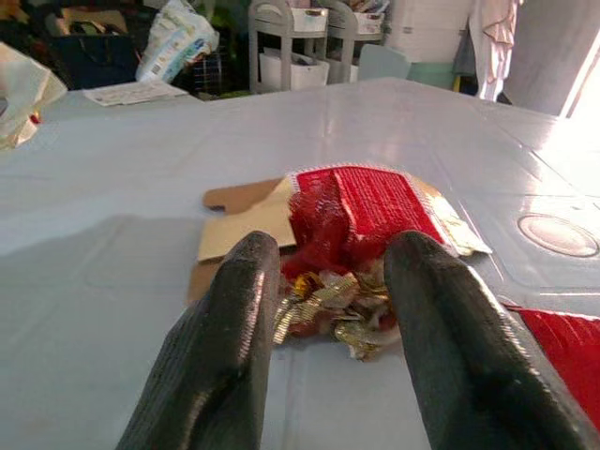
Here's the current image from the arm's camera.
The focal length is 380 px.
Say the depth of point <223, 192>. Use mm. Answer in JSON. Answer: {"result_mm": 258}
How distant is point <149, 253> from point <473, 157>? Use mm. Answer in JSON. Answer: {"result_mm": 324}
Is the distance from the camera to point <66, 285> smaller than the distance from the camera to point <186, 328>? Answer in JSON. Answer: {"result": false}
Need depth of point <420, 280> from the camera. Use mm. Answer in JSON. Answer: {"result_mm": 78}
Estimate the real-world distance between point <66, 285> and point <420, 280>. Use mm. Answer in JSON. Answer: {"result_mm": 172}
